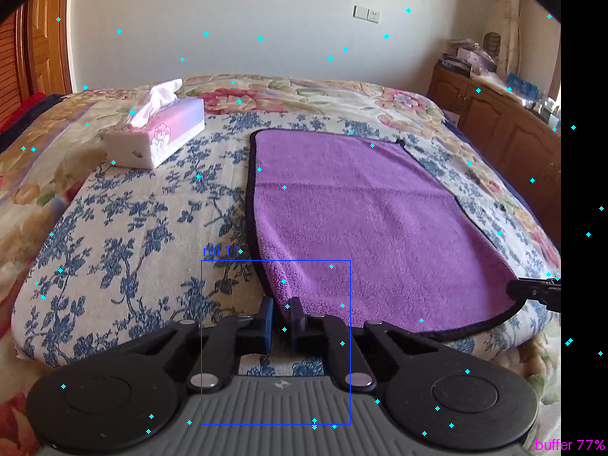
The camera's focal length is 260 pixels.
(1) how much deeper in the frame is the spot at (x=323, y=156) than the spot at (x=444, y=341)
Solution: Around 19.2 cm.
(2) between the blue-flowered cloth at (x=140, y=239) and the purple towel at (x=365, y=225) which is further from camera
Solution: The purple towel.
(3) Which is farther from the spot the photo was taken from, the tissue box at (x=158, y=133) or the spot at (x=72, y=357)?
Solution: The tissue box at (x=158, y=133).
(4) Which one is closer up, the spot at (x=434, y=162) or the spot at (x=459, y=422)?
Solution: The spot at (x=459, y=422).
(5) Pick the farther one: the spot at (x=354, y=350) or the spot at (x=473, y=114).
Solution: The spot at (x=473, y=114).
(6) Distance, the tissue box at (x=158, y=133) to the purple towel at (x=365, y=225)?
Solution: Around 27.2 cm.
